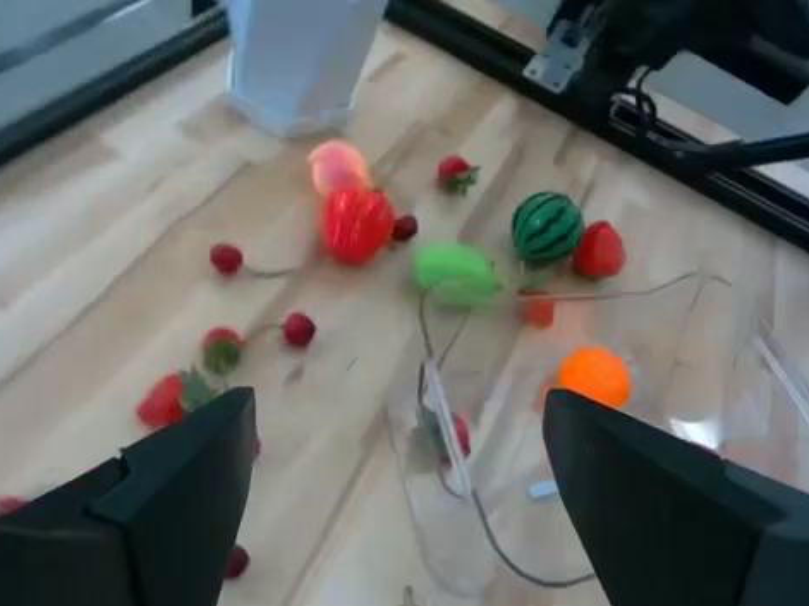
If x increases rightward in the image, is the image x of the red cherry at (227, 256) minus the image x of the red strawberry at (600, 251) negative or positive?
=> Negative
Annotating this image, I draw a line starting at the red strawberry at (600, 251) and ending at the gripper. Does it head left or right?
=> Left
